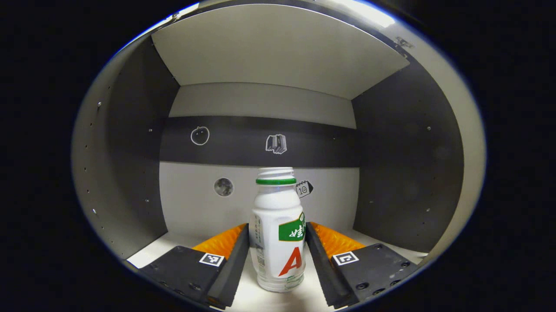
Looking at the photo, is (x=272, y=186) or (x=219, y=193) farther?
(x=219, y=193)

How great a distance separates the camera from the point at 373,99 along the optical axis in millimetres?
256

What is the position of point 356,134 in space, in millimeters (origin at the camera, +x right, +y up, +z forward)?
(213, 72, 328)

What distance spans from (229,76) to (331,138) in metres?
0.297

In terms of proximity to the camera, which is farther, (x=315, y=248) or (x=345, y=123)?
(x=345, y=123)

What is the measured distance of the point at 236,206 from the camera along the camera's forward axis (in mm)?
256

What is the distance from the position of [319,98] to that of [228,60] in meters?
0.247

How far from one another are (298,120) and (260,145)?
0.108 meters

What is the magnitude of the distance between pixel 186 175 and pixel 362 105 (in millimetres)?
472

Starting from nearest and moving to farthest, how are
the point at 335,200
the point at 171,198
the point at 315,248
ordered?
the point at 315,248 < the point at 171,198 < the point at 335,200

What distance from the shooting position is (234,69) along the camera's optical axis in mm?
238

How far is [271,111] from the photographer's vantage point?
290mm

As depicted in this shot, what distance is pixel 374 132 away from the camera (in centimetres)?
27.2

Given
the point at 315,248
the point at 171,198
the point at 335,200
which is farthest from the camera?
the point at 335,200

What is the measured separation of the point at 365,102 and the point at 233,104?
33.4cm

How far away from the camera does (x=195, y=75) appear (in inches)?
9.14

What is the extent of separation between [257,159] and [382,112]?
0.309 metres

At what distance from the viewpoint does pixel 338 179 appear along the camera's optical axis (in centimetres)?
30.5

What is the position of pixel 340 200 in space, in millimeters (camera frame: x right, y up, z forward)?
(155, -120, 303)

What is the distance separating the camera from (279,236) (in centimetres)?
10.2

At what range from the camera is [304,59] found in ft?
0.675

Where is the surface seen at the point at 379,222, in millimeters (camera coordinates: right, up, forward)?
(234, -166, 220)

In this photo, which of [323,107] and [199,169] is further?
[323,107]
